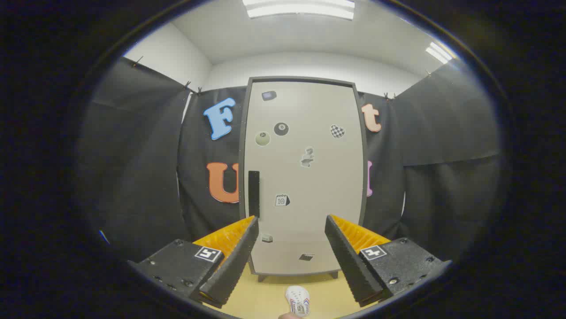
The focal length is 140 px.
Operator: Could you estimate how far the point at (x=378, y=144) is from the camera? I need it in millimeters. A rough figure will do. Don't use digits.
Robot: Nine hundred eighty-four millimetres.
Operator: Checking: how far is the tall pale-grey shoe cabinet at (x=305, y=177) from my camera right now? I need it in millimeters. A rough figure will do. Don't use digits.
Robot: Three hundred eighty-six millimetres.
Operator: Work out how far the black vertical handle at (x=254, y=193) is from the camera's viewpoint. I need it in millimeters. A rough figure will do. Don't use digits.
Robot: Three hundred seventy-three millimetres.
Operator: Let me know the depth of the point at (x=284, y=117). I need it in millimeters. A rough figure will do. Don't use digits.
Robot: Three hundred ninety-six millimetres.
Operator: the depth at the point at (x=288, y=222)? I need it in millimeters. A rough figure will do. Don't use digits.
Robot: Three hundred eighty-six millimetres.
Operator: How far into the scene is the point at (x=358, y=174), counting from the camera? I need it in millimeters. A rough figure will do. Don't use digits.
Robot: Three hundred eighty millimetres.
